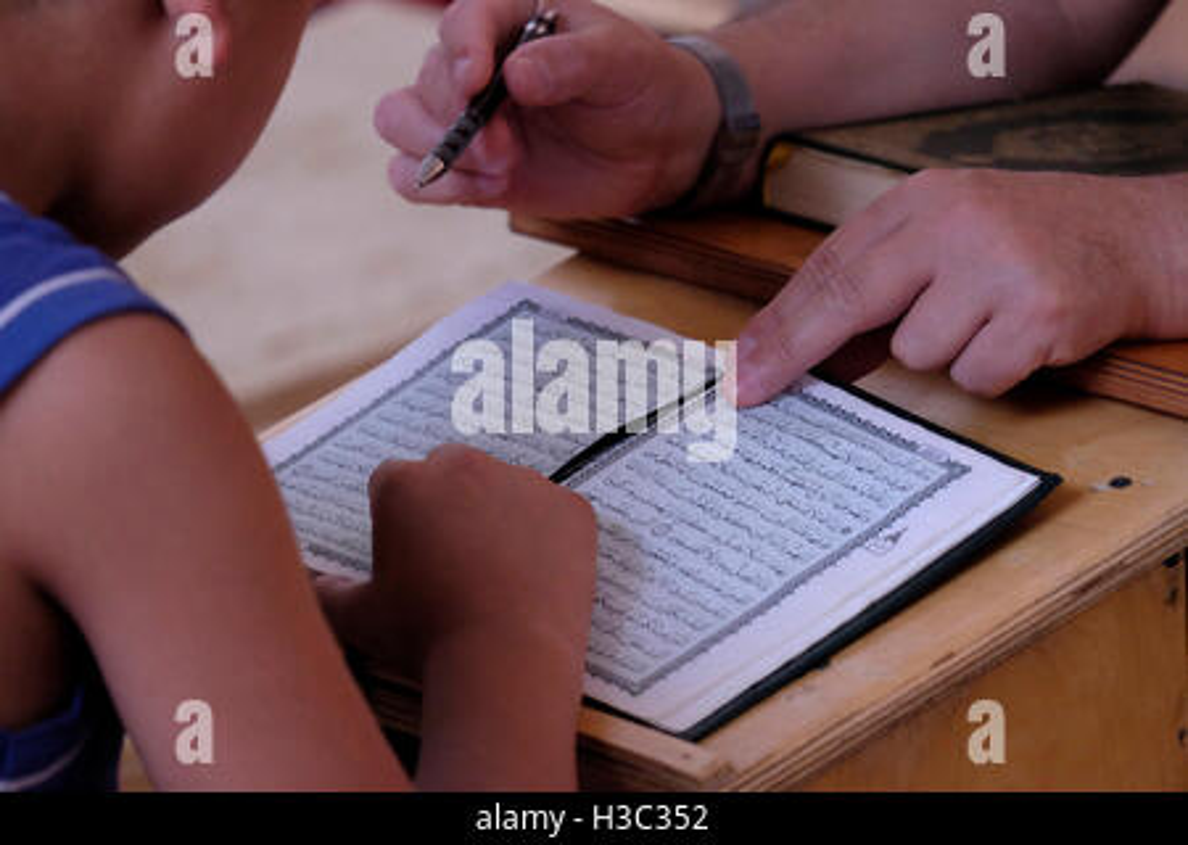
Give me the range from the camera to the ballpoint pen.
113.7 cm
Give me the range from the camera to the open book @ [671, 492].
101.7 cm
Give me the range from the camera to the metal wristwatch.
122.8 cm
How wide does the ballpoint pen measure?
1.1 cm
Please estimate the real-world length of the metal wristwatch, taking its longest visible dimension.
6.7 cm
